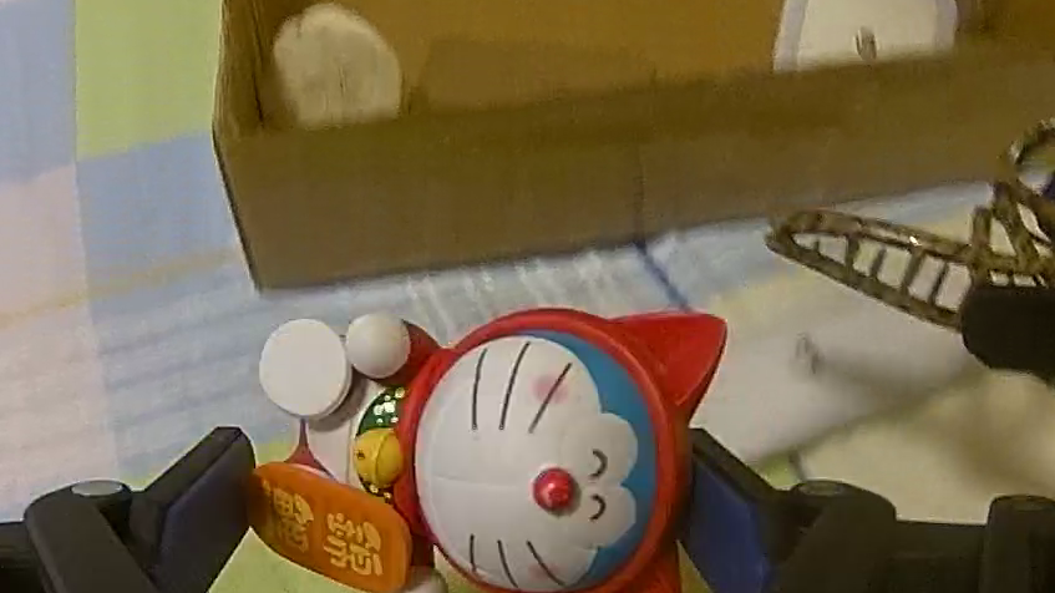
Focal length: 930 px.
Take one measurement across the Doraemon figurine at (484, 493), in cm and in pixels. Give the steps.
Physical size ≈ 3.8 cm
Edge pixels: (480, 586), (494, 322)
Apparent size = √((494 − 480)² + (586 − 322)²) = 264 px
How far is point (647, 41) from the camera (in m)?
0.375
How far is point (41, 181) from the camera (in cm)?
32.9
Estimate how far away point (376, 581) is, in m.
0.131
